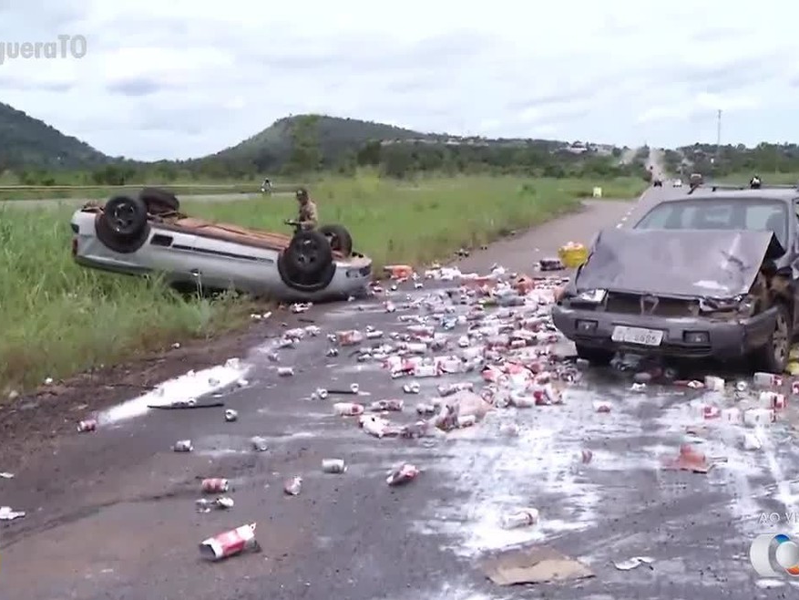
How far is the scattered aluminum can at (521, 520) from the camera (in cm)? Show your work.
Endpoints: (502, 521), (539, 515)
Actual span: about 18.0 cm
Apparent span = sqrt((539 - 502)^2 + (521 - 515)^2) = 37 px
Focal length: about 1080 px
Depth = focal length * actual span / apparent span = 1080 * 18.0 / 37 = 525.4 cm
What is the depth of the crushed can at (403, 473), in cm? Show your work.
Endpoints: (387, 483), (417, 467)
Actual span: about 18.9 cm
Apparent span = sqrt((417 - 387)^2 + (483 - 467)^2) = 34 px
Depth = focal length * actual span / apparent span = 1080 * 18.9 / 34 = 600.4 cm
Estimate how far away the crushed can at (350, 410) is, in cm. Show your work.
Endpoints: (333, 409), (364, 409)
Actual span: about 22.5 cm
Apparent span = 364 - 333 = 31 px
Depth = focal length * actual span / apparent span = 1080 * 22.5 / 31 = 783.9 cm
